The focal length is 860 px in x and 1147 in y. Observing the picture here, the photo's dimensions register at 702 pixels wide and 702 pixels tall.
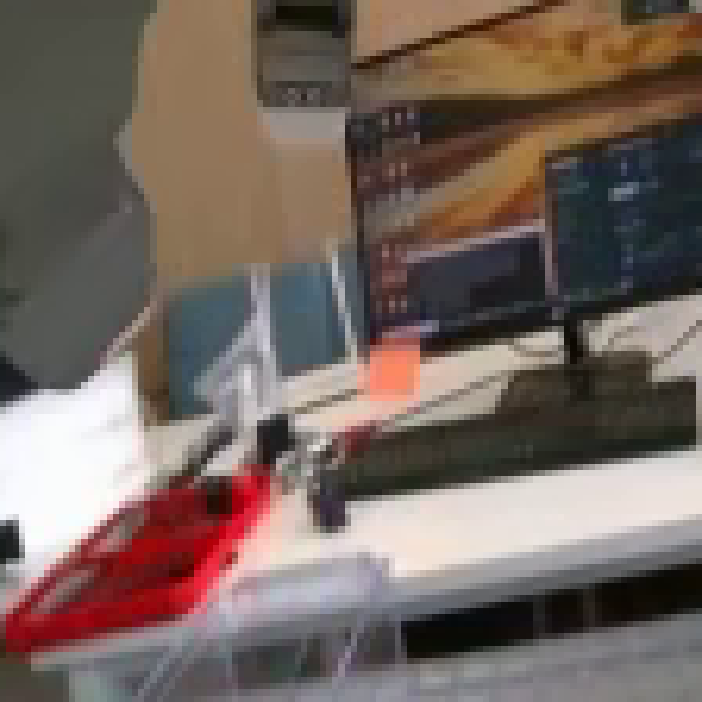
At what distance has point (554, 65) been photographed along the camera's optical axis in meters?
1.080

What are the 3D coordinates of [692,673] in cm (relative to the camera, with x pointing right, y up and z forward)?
(18.8, -13.3, 47.2)

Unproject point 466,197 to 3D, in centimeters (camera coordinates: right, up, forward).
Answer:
(15.6, 15.5, 113.5)

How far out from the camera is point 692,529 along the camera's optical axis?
74.3 cm

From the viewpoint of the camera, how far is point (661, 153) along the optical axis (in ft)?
3.397

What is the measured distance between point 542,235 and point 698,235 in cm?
19.7

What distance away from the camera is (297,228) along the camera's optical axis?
2.845 meters

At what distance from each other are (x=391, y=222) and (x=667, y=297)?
1.227 feet

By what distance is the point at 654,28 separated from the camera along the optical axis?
3.376 feet

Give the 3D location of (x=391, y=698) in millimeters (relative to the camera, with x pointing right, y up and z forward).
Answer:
(26, -154, 533)

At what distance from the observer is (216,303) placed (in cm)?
281.0

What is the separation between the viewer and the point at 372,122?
46.41 inches

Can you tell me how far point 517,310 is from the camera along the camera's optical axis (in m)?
1.119

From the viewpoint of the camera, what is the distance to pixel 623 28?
3.424ft
